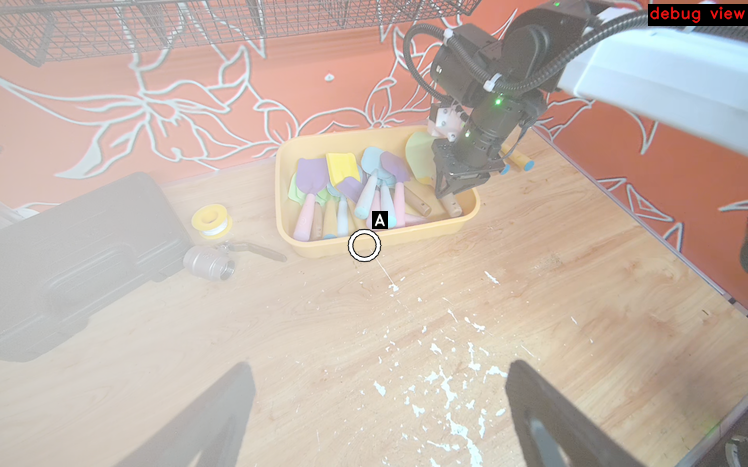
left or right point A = left
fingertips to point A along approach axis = 31 centimetres
